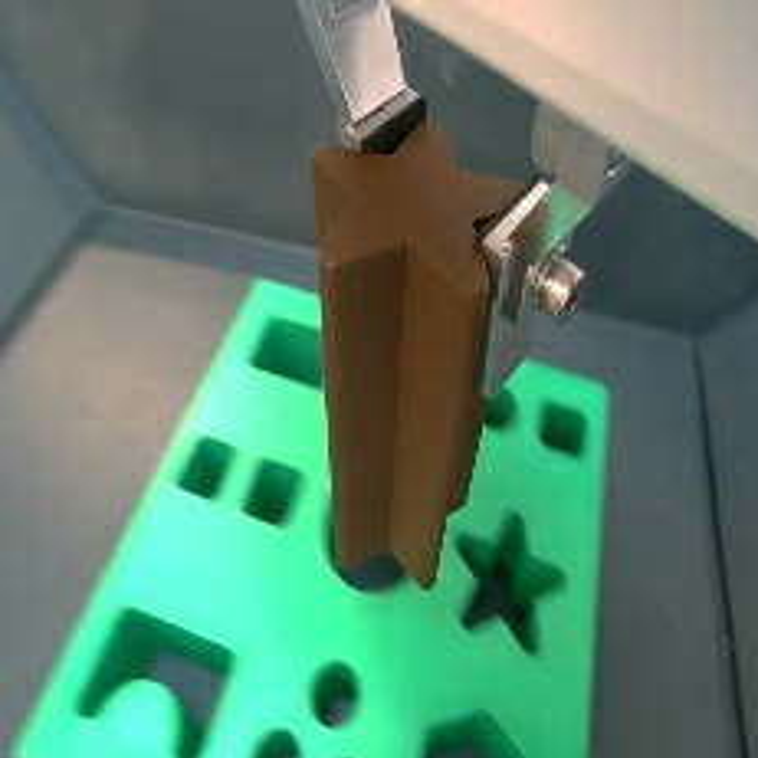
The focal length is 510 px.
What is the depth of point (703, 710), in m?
0.27
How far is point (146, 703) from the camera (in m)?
0.21
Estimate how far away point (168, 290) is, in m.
0.40
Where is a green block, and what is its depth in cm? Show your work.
Location: (326, 690)
Edge pixels: (129, 530), (593, 673)
Apparent span = √((593 − 129)² + (673 − 530)²) = 486 px
Actual span ≈ 22.7 cm
Depth = focal length × actual span / apparent span = 510 × 22.7 / 486 = 23.8 cm
